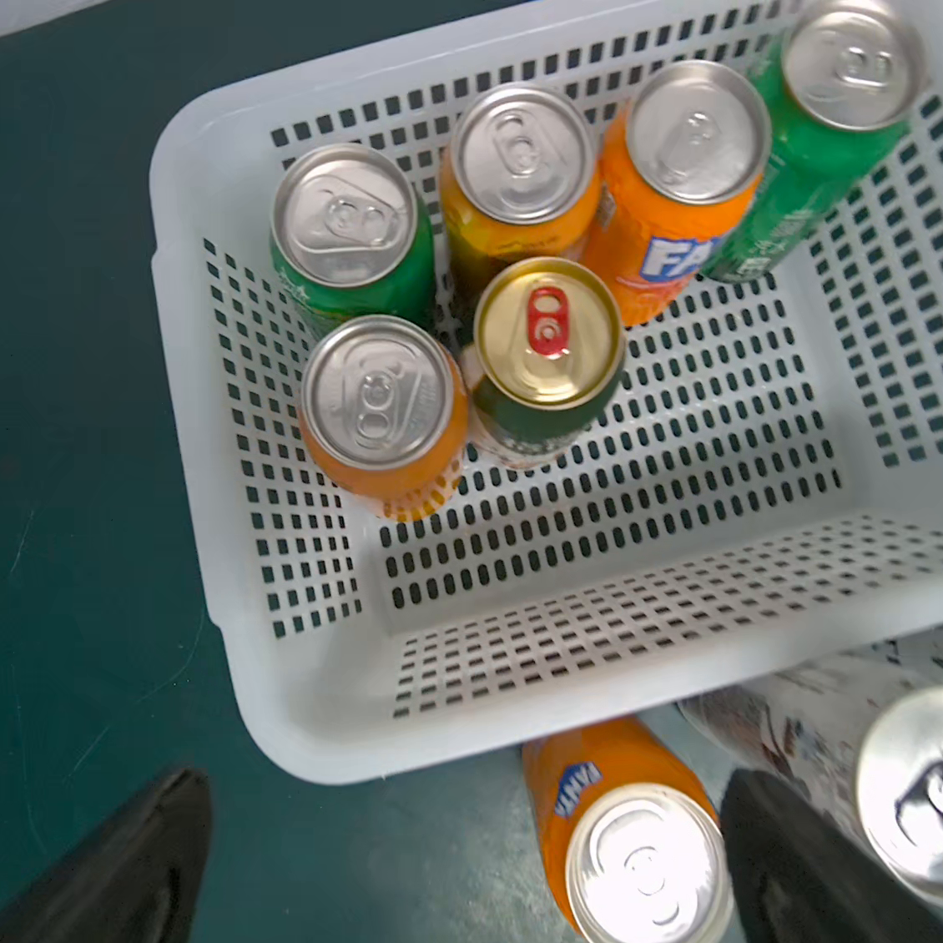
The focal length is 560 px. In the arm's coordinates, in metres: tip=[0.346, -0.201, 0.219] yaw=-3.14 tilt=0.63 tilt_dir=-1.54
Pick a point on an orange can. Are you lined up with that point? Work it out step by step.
Orange can: at (683, 158)
Going straight down, the gripper lands at: (473, 678)
Gap right in the image ≈ 0.078 m
Gap up in the image ≈ 0.178 m
Image right, in the arm's axes = (cos(yaw), sin(yaw)) = (cos(-3.14), sin(-3.14)) = (-1.000, -0.002)
Image up, in the arm's axes = (-sin(yaw), cos(yaw)) = (0.002, -1.000)
Move = gap right × image right + gap up × image up = 0.078 × (-1.000, -0.002) + 0.178 × (0.002, -1.000) = (-0.078, -0.178) m
Goal = tip + move = (0.346, -0.201) + (-0.078, -0.178) = (0.268, -0.379) m
Length of the move = √((-0.078)² + (-0.178)²) = 0.194 m
Lined up (within 0.02 m)? 0.194 ≥ 0.02, so no
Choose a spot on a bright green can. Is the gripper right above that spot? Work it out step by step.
Bright green can: at (350, 234)
Going straight down, the gripper lands at: (473, 678)
Gap right in the image ≈ -0.044 m
Gap up in the image ≈ 0.153 m
Image right, in the arm's axes = (cos(yaw), sin(yaw)) = (cos(-3.14), sin(-3.14)) = (-1.000, -0.002)
Image up, in the arm's axes = (-sin(yaw), cos(yaw)) = (0.002, -1.000)
Move = gap right × image right + gap up × image up = -0.044 × (-1.000, -0.002) + 0.153 × (0.002, -1.000) = (0.044, -0.153) m
Goal = tip + move = (0.346, -0.201) + (0.044, -0.153) = (0.390, -0.354) m
Length of the move = √(0.044² + (-0.153)²) = 0.159 m
Lined up (within 0.02 m)? 0.159 ≥ 0.02, so no
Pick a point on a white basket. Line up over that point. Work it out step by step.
White basket: at (867, 453)
Going straight down, the gripper lands at: (473, 678)
Gap right in the image ≈ 0.206 m
Gap up in the image ≈ 0.096 m
Image right, in the arm's axes = (cos(yaw), sin(yaw)) = (cos(-3.14), sin(-3.14)) = (-1.000, -0.002)
Image up, in the arm's axes = (-sin(yaw), cos(yaw)) = (0.002, -1.000)
Move = gap right × image right + gap up × image up = 0.206 × (-1.000, -0.002) + 0.096 × (0.002, -1.000) = (-0.206, -0.096) m
Goal = tip + move = (0.346, -0.201) + (-0.206, -0.096) = (0.140, -0.297) m
Length of the move = √((-0.206)² + (-0.096)²) = 0.227 m
Lined up before moving (within 0.02 m)? 0.227 ≥ 0.02, so no
